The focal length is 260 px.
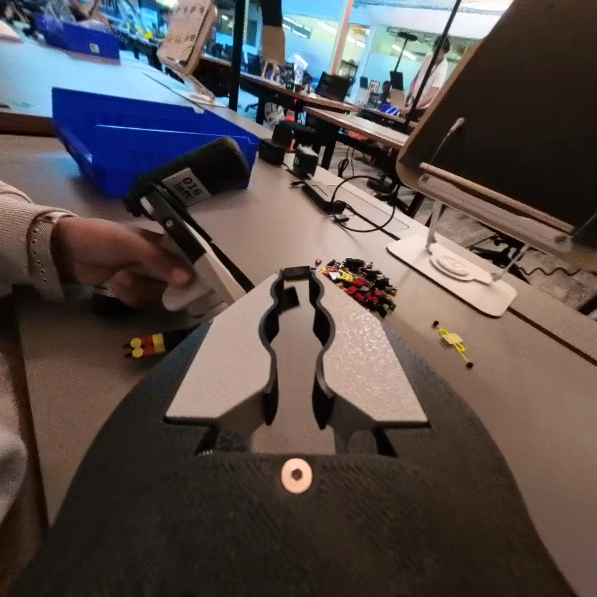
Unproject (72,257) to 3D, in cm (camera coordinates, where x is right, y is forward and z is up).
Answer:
(-19.4, 22.3, 3.5)

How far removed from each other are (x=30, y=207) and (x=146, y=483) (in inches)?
11.03

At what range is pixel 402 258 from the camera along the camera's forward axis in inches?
19.19

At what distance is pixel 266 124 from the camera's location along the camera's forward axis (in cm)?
324.9

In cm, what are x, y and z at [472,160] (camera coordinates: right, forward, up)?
(25.3, 37.7, 20.2)

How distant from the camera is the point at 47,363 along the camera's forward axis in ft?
0.68

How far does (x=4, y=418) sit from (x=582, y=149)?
24.11 inches

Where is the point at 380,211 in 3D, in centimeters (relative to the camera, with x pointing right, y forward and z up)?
(21.5, 67.4, 22.7)

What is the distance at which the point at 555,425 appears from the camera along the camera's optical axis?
28.0 cm

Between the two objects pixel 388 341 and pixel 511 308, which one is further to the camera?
pixel 511 308

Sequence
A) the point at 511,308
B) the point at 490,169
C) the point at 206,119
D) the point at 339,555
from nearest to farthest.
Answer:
the point at 339,555
the point at 490,169
the point at 511,308
the point at 206,119

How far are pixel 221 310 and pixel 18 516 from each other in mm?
191

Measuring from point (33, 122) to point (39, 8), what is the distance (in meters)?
1.53

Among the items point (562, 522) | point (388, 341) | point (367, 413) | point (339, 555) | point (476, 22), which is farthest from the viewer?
point (476, 22)

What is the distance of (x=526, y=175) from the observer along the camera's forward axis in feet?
1.12

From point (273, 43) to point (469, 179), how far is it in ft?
9.30

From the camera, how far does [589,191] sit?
1.015ft

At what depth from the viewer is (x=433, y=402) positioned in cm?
6.8

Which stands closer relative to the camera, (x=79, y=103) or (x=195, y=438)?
(x=195, y=438)

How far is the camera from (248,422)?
69mm

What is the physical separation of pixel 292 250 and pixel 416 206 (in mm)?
1957

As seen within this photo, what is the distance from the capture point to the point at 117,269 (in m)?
0.23

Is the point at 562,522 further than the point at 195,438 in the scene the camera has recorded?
Yes
